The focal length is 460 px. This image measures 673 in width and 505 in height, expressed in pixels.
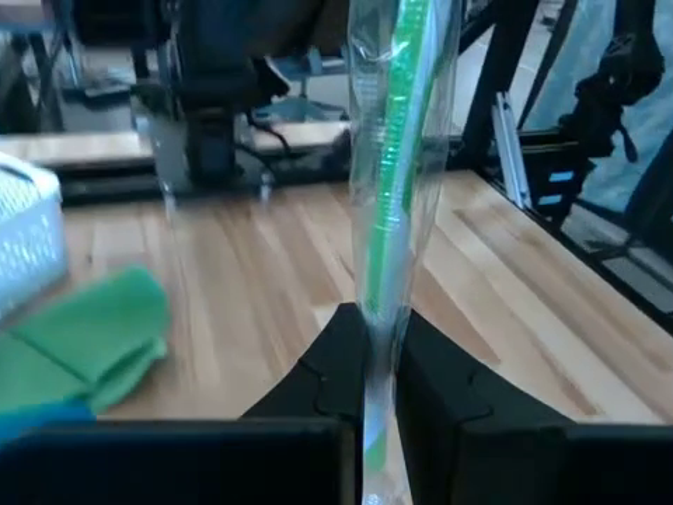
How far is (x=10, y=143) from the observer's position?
56.9 centimetres

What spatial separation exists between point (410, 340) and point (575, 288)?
0.44m

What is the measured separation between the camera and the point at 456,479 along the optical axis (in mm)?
60

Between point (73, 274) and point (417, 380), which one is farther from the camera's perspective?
point (73, 274)

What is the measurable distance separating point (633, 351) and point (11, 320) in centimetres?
51.8

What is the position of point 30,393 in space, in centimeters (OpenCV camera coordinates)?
(-20.1, 9.3, 29.4)

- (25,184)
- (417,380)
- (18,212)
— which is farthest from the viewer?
(25,184)

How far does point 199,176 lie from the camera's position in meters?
0.51

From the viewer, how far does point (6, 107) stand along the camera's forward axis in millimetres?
1480

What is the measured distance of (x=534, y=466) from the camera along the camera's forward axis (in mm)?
41

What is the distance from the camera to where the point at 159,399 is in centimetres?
31.4

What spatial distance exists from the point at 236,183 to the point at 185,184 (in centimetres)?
5.5

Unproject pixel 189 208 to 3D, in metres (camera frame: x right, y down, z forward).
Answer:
(-0.162, -0.049, 0.503)

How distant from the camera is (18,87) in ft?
5.62

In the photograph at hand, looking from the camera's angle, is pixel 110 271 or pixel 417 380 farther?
pixel 110 271

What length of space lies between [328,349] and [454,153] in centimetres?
59.8

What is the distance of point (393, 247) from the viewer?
0.09 m
